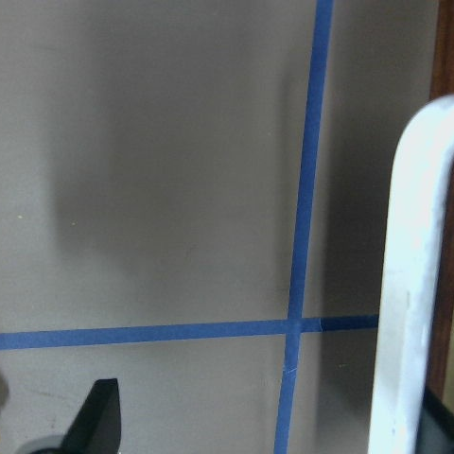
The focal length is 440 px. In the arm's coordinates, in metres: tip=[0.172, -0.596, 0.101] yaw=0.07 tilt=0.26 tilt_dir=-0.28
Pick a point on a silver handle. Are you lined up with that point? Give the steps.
Silver handle: at (411, 284)
Where the gripper would land: (194, 291)
Offset right in the image ≈ 0.040 m
Offset up in the image ≈ 0.045 m
Image right, in the arm's axes = (cos(yaw), sin(yaw)) = (cos(0.07), sin(0.07)) = (0.998, 0.070)
Image up, in the arm's axes = (-sin(yaw), cos(yaw)) = (-0.070, 0.998)
Move = offset right * image right + offset up * image up = 0.040 * (0.998, 0.070) + 0.045 * (-0.070, 0.998) = (0.037, 0.048) m
New position = tip + move = (0.172, -0.596) + (0.037, 0.048) = (0.209, -0.548) m
Distance to move = sqrt(0.037^2 + 0.048^2) = 0.061 m
Lined up (within 0.02 m)? 0.061 >= 0.02, so no
